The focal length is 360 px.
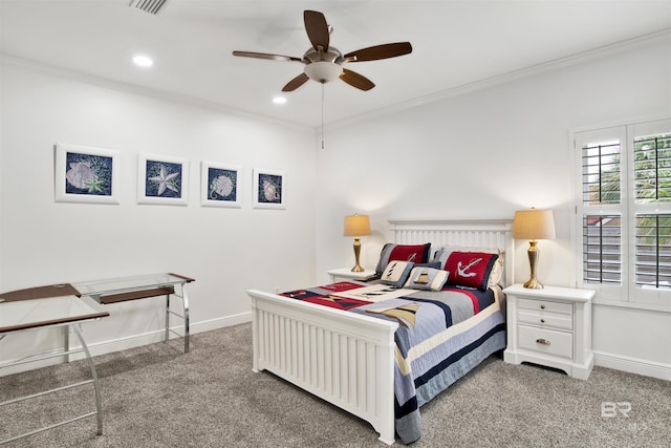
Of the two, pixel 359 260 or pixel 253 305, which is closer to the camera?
pixel 253 305

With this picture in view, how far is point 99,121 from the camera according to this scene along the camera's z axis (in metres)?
3.49

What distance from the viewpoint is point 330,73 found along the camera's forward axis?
2480mm

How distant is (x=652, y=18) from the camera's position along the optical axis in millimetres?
2578

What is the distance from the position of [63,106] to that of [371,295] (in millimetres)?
3292

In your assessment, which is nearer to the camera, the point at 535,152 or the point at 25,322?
the point at 25,322

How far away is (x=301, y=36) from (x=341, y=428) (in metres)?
2.78

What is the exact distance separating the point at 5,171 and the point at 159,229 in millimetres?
1324

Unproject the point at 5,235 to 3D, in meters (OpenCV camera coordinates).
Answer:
(-2.77, 0.10, 3.02)

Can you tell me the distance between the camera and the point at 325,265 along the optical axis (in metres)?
5.33

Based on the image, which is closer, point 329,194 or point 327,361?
point 327,361

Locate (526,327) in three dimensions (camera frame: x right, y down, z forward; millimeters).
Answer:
(1630, 884, 3057)

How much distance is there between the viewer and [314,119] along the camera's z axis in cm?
498

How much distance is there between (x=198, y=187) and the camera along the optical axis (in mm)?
4180

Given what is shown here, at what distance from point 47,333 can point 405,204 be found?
385 cm

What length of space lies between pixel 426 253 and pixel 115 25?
332 centimetres

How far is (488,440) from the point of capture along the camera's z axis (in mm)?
2039

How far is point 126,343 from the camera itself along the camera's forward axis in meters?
3.62

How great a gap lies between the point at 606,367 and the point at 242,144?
14.4 feet

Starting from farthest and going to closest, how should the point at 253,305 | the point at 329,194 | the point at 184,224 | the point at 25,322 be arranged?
the point at 329,194 > the point at 184,224 > the point at 253,305 > the point at 25,322

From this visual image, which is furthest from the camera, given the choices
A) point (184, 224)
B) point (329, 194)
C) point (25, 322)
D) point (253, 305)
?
point (329, 194)

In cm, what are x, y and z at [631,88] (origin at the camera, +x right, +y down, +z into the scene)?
(241, -110, 292)

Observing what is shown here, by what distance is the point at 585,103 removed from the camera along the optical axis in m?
3.14
